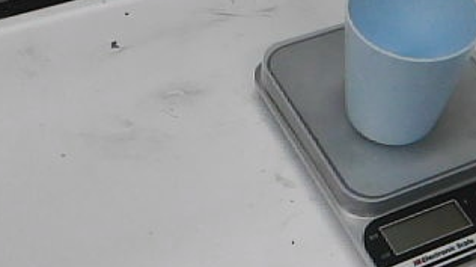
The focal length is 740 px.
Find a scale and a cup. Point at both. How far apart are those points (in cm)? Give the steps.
Scale: at (448, 207), depth ≈ 44.9 cm
Cup: at (414, 21), depth ≈ 44.3 cm
Offset in the image plane ≈ 11.3 cm
Depth offset = 44.9 - 44.3 = 0.6 cm
Distance = sqrt(offset in the image plane^2 + depth offset^2) = sqrt(11.3^2 + 0.6^2) = 11.3 cm
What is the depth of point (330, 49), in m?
0.503
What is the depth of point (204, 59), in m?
0.546
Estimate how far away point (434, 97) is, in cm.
41.8
